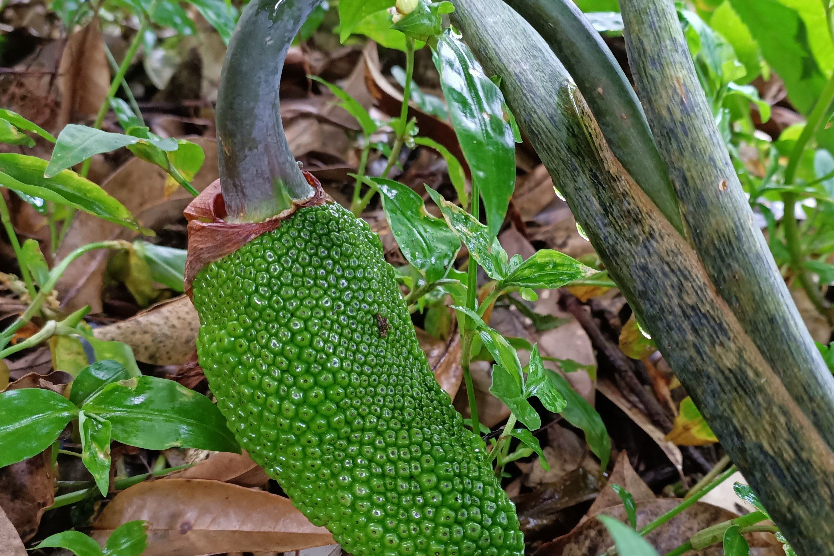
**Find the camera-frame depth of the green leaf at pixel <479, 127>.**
Roughly 25.9 centimeters from the viewpoint.

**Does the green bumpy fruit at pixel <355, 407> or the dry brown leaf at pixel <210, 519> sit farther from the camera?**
I'd go with the dry brown leaf.

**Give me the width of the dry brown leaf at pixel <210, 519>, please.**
About 2.5 centimeters across.

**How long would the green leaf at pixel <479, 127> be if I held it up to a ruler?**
Probably 5.6 centimeters.

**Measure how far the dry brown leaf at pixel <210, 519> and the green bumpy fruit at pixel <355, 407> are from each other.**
Roughly 7.9 centimeters in a straight line.

